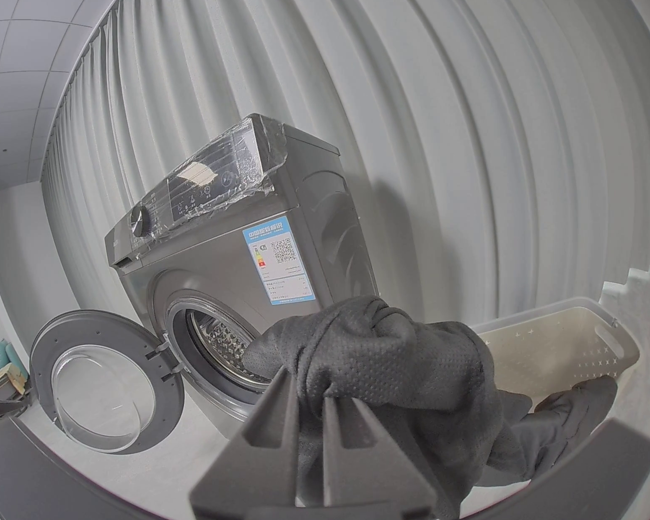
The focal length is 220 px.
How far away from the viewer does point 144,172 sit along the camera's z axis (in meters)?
0.935

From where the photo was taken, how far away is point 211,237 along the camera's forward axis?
0.292 meters

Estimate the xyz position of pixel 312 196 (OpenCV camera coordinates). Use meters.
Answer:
(-0.018, -0.095, 0.317)

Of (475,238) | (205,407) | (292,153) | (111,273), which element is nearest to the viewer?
(292,153)

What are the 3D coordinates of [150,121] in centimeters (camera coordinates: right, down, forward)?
(-92.8, -74.5, 81.8)

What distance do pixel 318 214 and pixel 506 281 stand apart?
0.864 meters

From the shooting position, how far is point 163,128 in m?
0.835

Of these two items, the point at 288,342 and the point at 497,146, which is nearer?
the point at 288,342

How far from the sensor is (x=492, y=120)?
0.549m

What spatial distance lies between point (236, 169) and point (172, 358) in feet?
1.886

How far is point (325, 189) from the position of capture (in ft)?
1.286

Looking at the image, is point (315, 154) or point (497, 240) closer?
point (315, 154)

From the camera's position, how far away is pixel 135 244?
35.8 centimetres

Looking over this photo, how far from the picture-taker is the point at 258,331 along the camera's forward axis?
1.151 ft

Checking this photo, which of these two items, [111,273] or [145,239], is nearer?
[145,239]

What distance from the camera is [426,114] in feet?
2.049

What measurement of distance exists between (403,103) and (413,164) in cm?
22.5

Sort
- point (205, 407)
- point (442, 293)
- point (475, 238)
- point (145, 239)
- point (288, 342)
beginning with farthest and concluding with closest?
point (442, 293) → point (475, 238) → point (205, 407) → point (145, 239) → point (288, 342)

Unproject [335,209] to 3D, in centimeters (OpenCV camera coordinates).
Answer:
(2.0, -9.9, 41.9)

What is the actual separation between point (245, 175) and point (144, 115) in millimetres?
1299

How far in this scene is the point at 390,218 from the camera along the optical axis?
2.552 ft

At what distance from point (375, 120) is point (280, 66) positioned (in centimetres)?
44.9

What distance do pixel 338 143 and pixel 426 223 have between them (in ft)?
1.371
